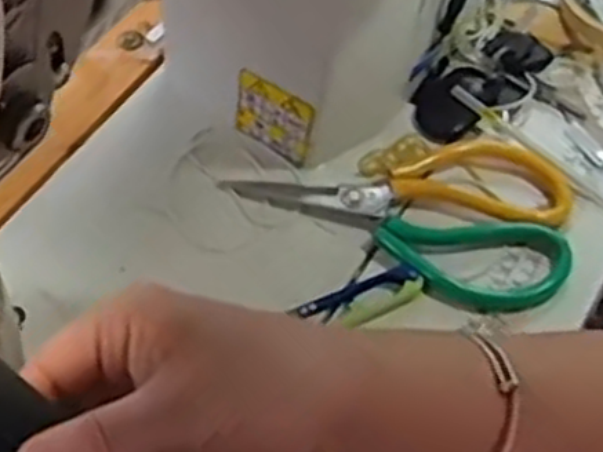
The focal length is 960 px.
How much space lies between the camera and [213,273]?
545 mm

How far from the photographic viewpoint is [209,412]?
32.3cm

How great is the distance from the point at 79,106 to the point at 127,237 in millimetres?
102

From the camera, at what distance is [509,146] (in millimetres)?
577

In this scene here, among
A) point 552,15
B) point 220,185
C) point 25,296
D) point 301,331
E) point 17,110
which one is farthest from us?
point 552,15

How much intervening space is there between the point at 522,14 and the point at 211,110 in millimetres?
217

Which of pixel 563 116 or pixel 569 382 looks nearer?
pixel 569 382

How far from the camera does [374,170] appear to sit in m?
0.58

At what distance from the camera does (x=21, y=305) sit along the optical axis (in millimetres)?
505

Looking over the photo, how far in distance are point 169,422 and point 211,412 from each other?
15 mm

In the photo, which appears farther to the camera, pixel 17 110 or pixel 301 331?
pixel 301 331

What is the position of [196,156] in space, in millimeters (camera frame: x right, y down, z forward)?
(-62, -41, 562)

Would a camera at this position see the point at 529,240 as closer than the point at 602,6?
Yes

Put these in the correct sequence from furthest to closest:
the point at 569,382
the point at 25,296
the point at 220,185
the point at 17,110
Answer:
the point at 220,185
the point at 25,296
the point at 569,382
the point at 17,110

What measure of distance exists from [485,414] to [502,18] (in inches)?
13.44

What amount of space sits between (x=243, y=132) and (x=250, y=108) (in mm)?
24

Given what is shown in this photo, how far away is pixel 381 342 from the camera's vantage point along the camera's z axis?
0.36 m

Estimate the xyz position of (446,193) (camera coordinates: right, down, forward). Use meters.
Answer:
(0.082, -0.019, 0.563)

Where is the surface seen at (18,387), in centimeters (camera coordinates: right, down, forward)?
(-9.3, 5.3, 31.8)

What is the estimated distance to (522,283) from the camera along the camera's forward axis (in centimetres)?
53.6

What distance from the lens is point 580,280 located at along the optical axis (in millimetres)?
553

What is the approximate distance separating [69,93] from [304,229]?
174mm

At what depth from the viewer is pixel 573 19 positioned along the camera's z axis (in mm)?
626
